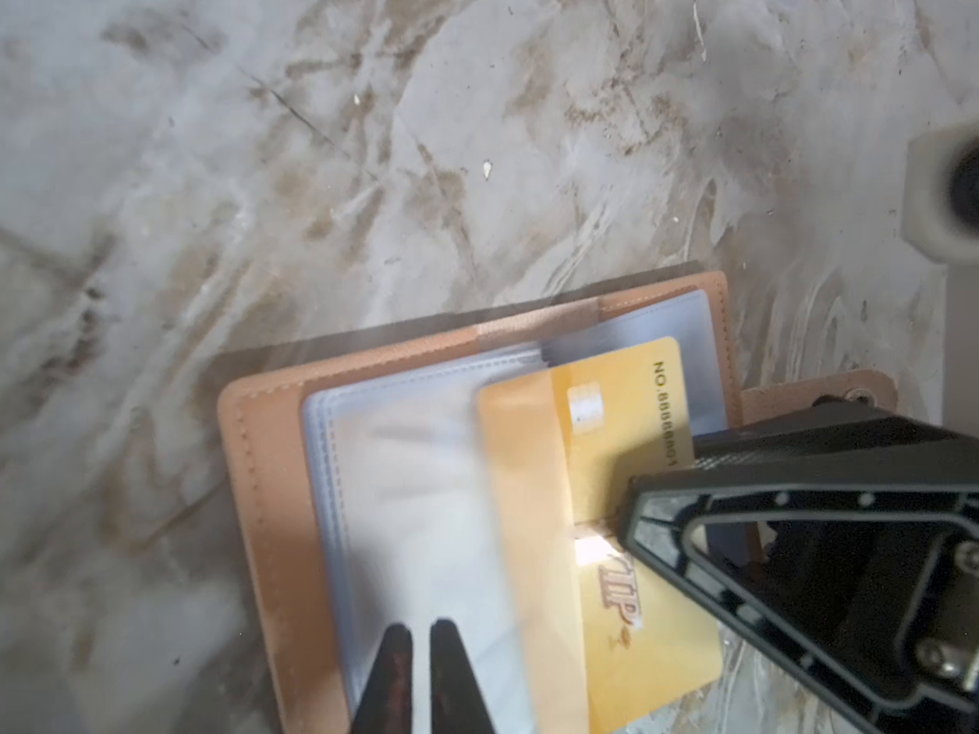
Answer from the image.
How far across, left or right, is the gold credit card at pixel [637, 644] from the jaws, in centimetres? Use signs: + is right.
+5.3
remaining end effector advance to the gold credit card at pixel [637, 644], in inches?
0.9
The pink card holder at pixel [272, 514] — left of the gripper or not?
Yes.
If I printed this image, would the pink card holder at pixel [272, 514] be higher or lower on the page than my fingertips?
Higher.
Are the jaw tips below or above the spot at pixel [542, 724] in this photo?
Above.
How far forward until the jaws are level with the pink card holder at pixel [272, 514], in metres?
0.013
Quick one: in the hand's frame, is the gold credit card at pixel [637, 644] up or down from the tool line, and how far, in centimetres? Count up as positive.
-2.9
